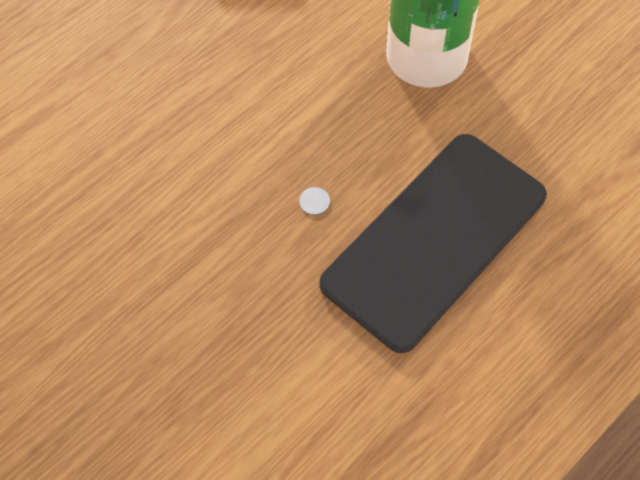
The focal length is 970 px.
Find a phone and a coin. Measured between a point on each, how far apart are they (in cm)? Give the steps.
Phone: at (432, 242), depth ≈ 63.3 cm
Coin: at (314, 201), depth ≈ 65.5 cm
Gap in the image plane ≈ 8.2 cm
Depth gap = 65.5 - 63.3 = 2.2 cm
Straight-line distance = √(gap in the image plane² + depth gap²) = √(8.2² + 2.2²) = 8.5 cm
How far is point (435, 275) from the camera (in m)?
0.622
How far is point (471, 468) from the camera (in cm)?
57.4
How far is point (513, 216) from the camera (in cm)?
64.0
